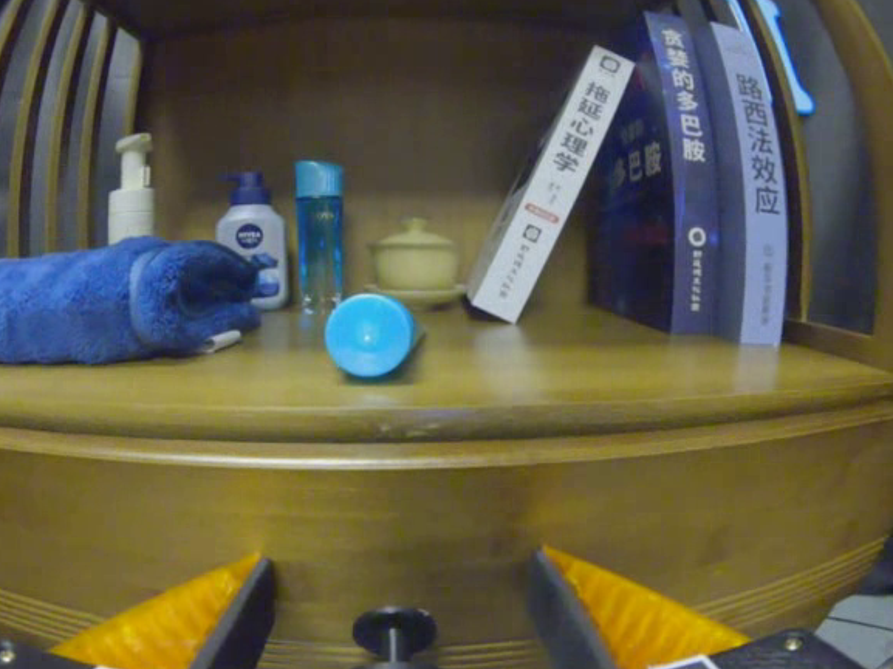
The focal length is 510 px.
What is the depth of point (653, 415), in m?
0.154
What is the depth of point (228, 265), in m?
0.277
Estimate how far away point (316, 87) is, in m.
0.431
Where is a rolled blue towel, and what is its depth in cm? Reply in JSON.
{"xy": [95, 301], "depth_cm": 19.5}
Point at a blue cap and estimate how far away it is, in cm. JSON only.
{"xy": [369, 336], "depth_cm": 17.9}
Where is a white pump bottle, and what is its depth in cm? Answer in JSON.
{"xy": [132, 192], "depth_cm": 35.6}
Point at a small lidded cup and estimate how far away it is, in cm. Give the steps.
Location: (413, 256)
Opposite edges: (375, 271), (459, 257)
Span in the image = sqrt((459 - 375)**2 + (271 - 257)**2) = 85 px
True span ~ 6.7 cm
Distance from the camera = focal length * true span / span in the image = 510 * 6.7 / 85 = 40.2 cm
